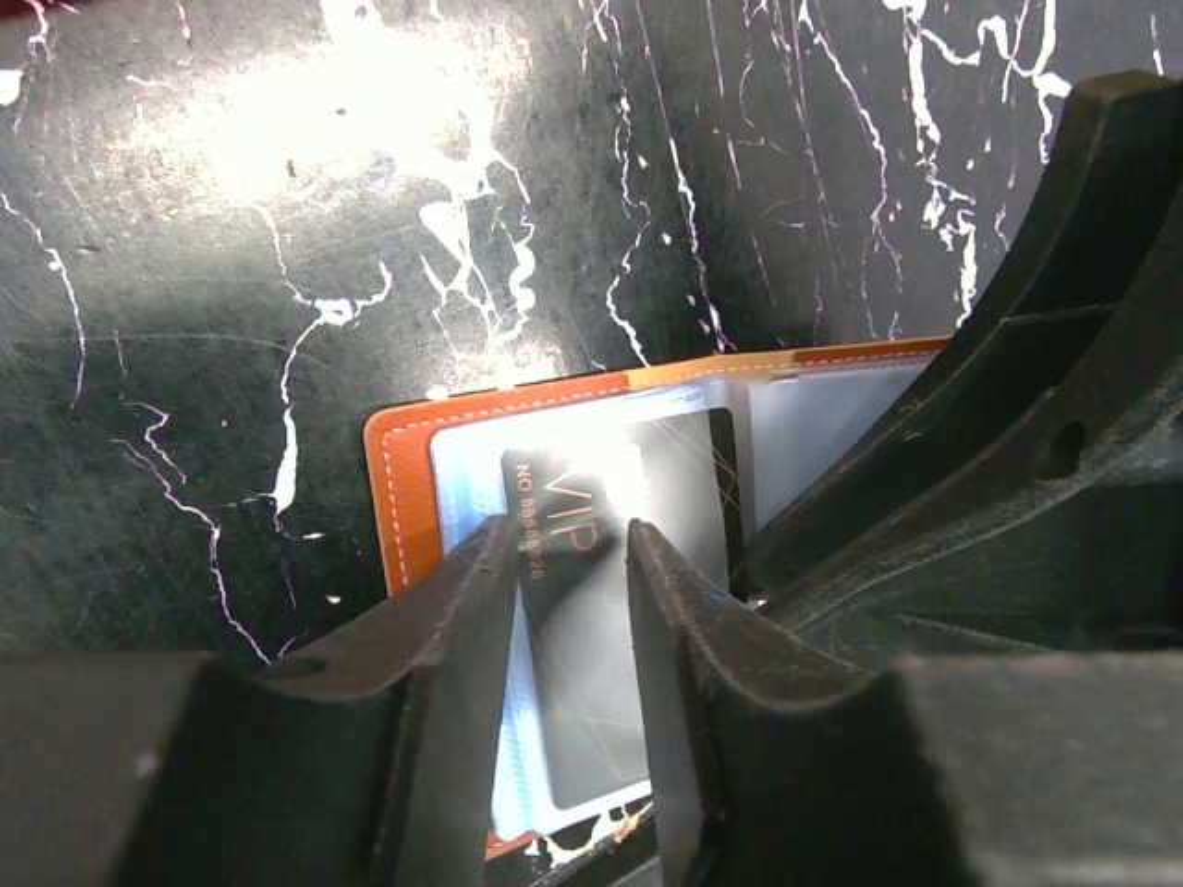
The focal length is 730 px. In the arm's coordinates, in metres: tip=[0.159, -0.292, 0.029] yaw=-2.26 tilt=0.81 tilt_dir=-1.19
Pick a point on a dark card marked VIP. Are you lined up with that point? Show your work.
Dark card marked VIP: pixel (675, 481)
Going straight down, the gripper lands at: (547, 524)
Error right in the picture ≈ 0.032 m
Error up in the picture ≈ 0.007 m
Picture right, in the arm's axes = (cos(yaw), sin(yaw)) = (cos(-2.26), sin(-2.26)) = (-0.636, -0.772)
Picture up, in the arm's axes = (-sin(yaw), cos(yaw)) = (0.772, -0.636)
Move = error right * picture right + error up * picture up = 0.032 * (-0.636, -0.772) + 0.007 * (0.772, -0.636) = (-0.015, -0.029) m
New position = tip + move = (0.159, -0.292) + (-0.015, -0.029) = (0.144, -0.321) m
Distance to move = sqrt((-0.015)^2 + (-0.029)^2) = 0.033 m
Lined up (within 0.02 m)? 0.033 >= 0.02, so no
